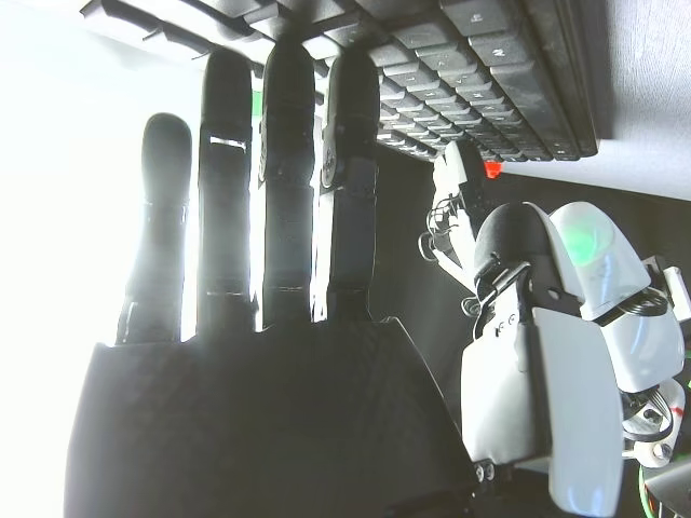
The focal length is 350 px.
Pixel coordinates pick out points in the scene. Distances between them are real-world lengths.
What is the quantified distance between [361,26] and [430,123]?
11.6cm

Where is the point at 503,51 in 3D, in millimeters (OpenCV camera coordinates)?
(56, -82, 120)

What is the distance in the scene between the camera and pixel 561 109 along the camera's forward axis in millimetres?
177

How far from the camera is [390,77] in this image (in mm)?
154

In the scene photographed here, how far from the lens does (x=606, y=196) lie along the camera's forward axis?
0.574 m

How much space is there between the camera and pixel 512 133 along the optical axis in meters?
0.221

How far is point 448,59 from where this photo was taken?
13.0 cm

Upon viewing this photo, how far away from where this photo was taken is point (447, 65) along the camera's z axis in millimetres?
135

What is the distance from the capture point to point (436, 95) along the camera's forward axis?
0.170m

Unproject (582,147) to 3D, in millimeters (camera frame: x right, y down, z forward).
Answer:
(172, -96, 244)

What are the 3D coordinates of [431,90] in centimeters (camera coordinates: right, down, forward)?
(4.1, -9.1, 16.4)

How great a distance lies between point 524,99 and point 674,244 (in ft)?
1.863

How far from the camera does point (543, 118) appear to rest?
7.27 inches

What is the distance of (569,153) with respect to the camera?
0.251m
